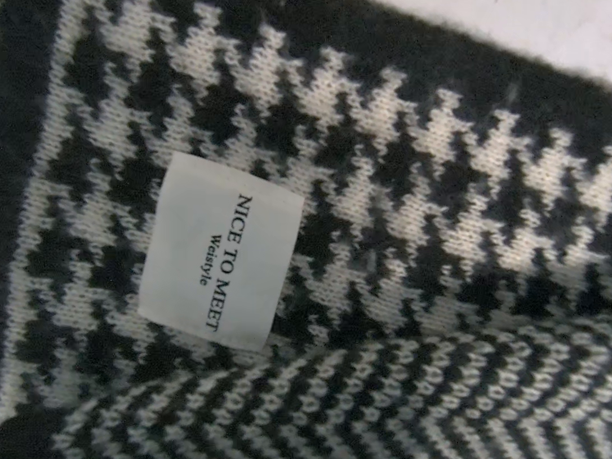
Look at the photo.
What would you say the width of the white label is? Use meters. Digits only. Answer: 0.04
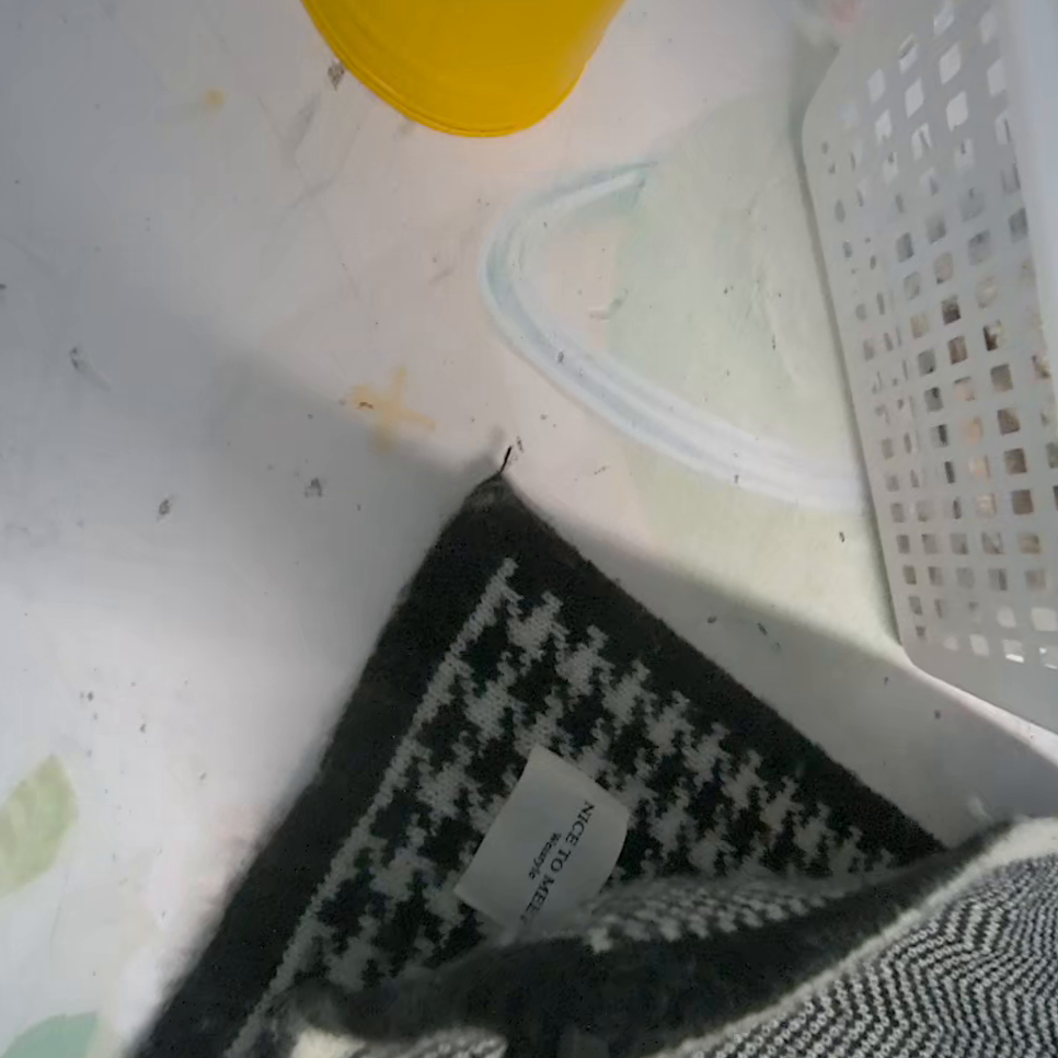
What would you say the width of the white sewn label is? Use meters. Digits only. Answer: 0.04
